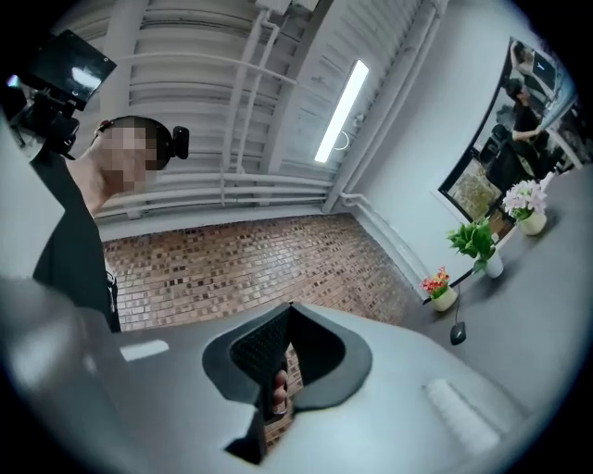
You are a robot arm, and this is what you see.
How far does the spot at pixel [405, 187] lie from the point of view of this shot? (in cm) 197.4 cm
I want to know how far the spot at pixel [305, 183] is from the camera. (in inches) 79.2 in
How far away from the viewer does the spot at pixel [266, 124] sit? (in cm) 147.7 cm
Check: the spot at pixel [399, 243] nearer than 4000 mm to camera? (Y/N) Y
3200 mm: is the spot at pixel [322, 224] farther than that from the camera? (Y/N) N
